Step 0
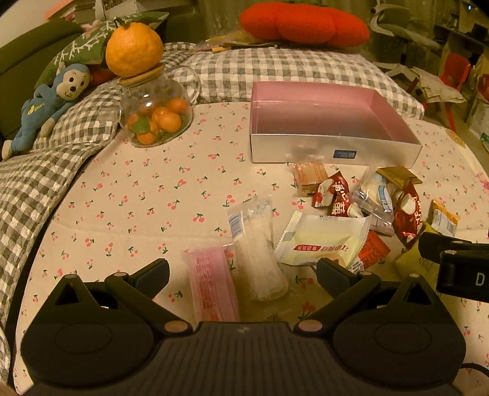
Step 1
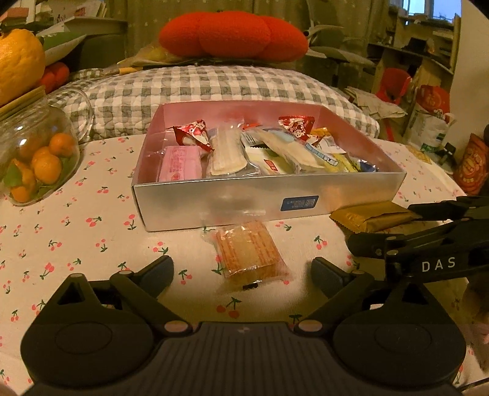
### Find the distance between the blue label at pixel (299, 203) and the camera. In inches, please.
7.1 inches

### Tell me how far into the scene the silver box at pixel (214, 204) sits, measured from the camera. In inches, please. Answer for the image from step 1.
6.5 inches

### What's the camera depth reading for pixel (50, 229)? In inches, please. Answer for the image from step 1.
6.5 inches

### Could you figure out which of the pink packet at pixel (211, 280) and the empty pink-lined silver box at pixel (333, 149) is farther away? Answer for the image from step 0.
the empty pink-lined silver box

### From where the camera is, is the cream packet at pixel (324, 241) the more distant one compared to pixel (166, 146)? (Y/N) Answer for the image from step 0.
N

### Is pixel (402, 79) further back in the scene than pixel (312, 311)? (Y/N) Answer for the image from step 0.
Y

